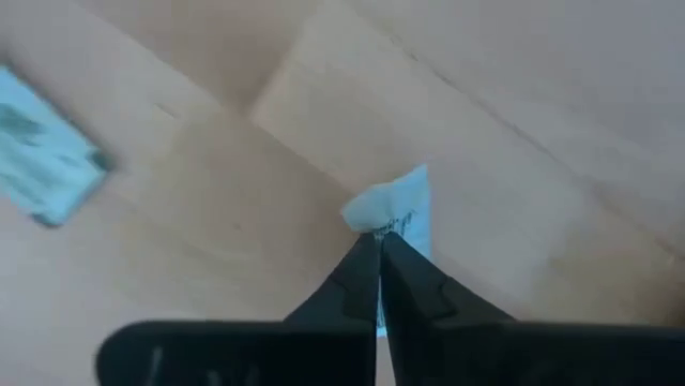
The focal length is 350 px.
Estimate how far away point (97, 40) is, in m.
0.10
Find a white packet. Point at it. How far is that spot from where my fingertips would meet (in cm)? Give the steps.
Where the fingertips would meet: pixel (374, 251), depth ≈ 10.9 cm
White packet: pixel (389, 209), depth ≈ 11.1 cm
Forward = object depth − fingertip depth = 11.1 − 10.9 = 0.2 cm
Right of the fingertips ≈ 0.5 cm
Down from the fingertips ≈ -1.3 cm
Distance = √(forward² + right² + down²) = √(0.2² + 0.5² + (-1.3)²) = 1.4 cm
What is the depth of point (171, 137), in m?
0.11
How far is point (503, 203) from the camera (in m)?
0.11
